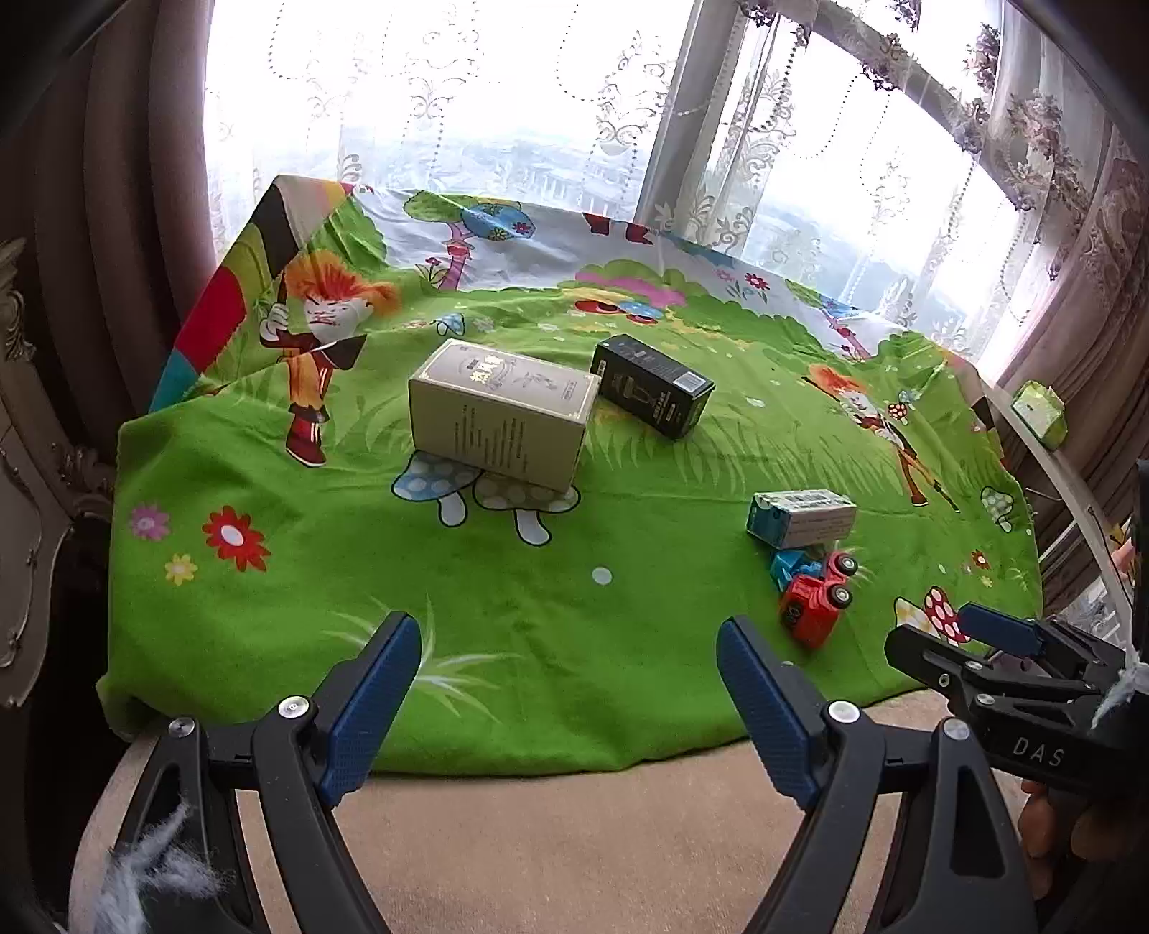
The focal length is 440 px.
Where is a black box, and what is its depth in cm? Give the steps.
Position in the image: (660, 390)
Endpoints: (594, 355), (699, 414)
Size in pixels = sqrt((699 - 594)**2 + (414 - 355)**2) = 120 px
Physical size ~ 8.7 cm
Depth = focal length * physical size / size in pixels = 440 * 8.7 / 120 = 31.9 cm
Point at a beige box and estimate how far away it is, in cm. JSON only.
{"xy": [496, 410], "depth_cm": 22.0}
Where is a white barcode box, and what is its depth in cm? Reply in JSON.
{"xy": [791, 516], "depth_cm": 22.6}
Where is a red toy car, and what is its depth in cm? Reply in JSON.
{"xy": [811, 601], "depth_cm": 19.8}
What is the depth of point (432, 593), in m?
0.19
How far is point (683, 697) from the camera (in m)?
0.18
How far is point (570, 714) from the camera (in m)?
0.16
